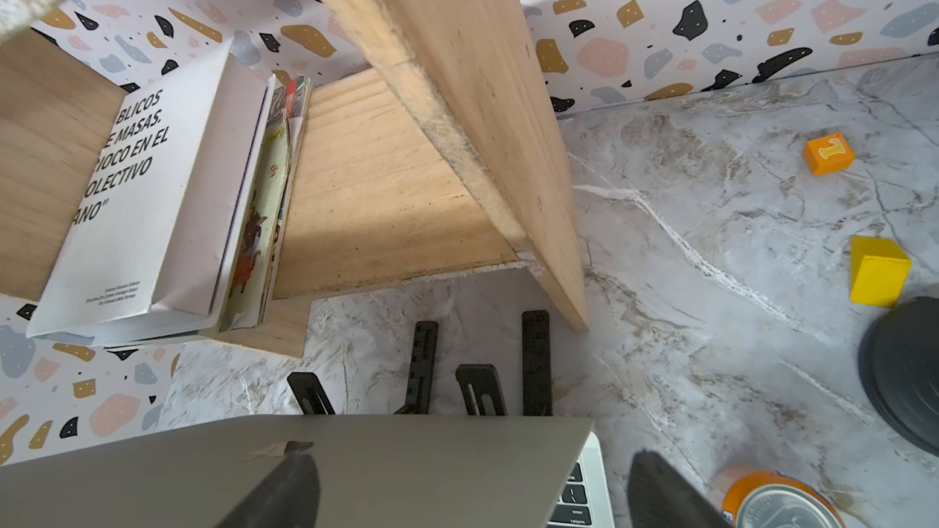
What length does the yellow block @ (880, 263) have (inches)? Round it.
2 inches

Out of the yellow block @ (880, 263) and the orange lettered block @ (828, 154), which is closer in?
the yellow block

